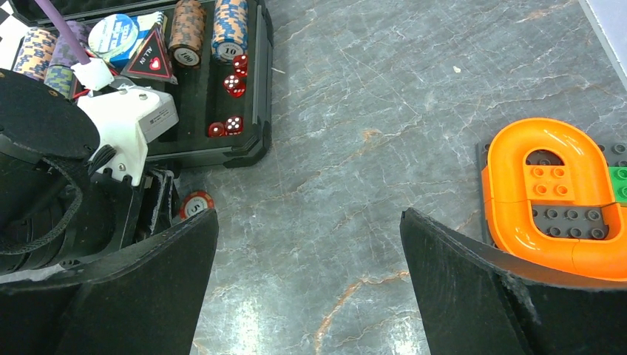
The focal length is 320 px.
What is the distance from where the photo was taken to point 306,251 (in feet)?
1.05

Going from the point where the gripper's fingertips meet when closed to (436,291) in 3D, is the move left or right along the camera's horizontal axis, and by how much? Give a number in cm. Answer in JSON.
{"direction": "right", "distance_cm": 4.4}

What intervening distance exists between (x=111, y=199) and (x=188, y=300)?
0.16 m

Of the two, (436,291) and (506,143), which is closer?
(436,291)

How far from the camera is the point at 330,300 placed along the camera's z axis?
0.987ft

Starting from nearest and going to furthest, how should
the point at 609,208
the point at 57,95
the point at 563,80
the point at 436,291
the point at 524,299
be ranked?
the point at 524,299 < the point at 436,291 < the point at 57,95 < the point at 609,208 < the point at 563,80

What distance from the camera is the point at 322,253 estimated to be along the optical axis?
1.039 ft

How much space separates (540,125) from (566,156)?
0.04 m

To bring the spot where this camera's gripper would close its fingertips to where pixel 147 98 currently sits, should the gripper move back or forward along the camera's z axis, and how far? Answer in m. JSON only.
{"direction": "forward", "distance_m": 0.088}

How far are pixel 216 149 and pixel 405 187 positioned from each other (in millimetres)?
193

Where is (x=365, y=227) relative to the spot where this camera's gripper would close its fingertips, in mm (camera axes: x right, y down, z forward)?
(55, 32, 168)

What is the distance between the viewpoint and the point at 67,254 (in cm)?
20.2

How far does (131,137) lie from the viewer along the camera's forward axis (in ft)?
0.75

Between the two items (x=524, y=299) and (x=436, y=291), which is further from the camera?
(x=436, y=291)

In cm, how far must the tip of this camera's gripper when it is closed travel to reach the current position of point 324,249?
17.7

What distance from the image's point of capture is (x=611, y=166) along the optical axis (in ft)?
0.93

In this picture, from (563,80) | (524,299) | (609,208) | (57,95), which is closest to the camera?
(524,299)

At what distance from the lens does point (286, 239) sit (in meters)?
0.33

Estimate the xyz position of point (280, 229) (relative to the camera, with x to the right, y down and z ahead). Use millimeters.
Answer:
(-32, 53, 331)

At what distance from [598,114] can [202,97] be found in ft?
1.32

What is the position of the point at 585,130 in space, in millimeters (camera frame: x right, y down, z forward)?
(270, -47, 312)

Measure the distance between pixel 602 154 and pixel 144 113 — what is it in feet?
1.24

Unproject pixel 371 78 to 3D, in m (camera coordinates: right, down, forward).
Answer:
(0.069, -0.117, 0.371)

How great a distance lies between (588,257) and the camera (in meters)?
0.26

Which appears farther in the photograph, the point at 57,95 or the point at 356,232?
the point at 356,232

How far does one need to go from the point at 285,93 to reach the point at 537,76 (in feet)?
0.91

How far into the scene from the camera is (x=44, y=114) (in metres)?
0.15
